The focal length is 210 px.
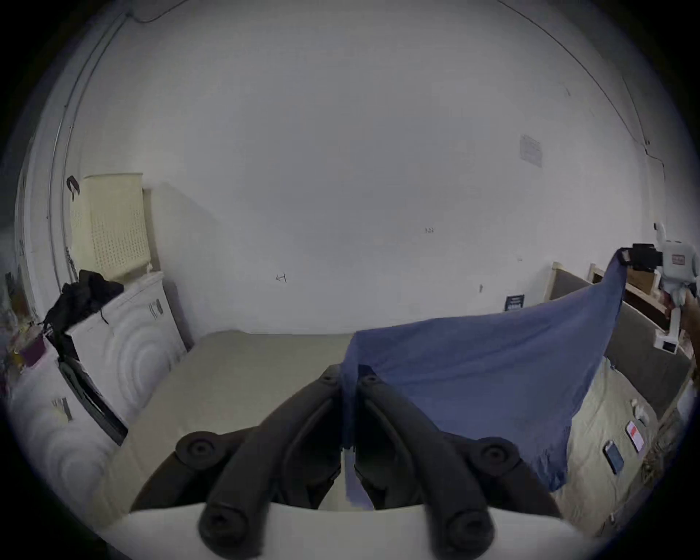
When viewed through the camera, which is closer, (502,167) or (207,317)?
(502,167)

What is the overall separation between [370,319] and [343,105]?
0.956 metres

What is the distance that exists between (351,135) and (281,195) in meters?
0.373

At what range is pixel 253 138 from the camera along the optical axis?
66.4 centimetres

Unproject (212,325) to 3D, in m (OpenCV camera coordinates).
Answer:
(-0.755, 0.246, 0.957)

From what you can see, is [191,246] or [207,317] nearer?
[191,246]

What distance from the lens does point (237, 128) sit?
2.090ft

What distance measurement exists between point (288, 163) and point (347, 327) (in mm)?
774

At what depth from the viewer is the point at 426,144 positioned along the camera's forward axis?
703 millimetres

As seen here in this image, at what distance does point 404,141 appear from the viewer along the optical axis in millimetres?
699

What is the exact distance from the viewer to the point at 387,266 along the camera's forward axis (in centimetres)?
88.1

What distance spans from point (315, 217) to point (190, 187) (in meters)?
0.634

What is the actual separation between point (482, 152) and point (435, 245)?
20.49 inches

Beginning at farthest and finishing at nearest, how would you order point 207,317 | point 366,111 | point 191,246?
point 207,317, point 191,246, point 366,111

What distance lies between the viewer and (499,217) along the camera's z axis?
81.8 cm

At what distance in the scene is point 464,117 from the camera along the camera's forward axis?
0.650 meters

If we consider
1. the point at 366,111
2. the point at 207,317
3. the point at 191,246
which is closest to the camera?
the point at 366,111

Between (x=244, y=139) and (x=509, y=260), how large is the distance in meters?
1.402

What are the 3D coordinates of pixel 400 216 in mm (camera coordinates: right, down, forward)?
(205, -264, 810)

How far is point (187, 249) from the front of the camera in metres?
0.812

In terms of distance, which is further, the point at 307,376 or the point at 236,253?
the point at 236,253

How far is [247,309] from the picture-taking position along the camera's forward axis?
3.042ft

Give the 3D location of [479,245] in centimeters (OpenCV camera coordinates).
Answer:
(62.0, -16.9, 86.4)
